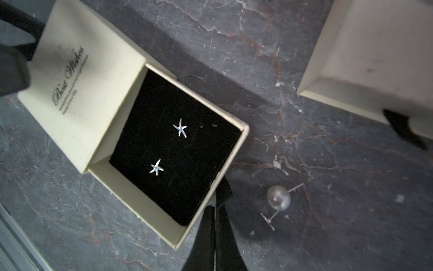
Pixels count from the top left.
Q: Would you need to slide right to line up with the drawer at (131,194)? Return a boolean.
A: False
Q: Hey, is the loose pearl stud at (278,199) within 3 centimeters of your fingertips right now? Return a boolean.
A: False
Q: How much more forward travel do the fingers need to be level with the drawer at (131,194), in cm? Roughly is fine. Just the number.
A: 2
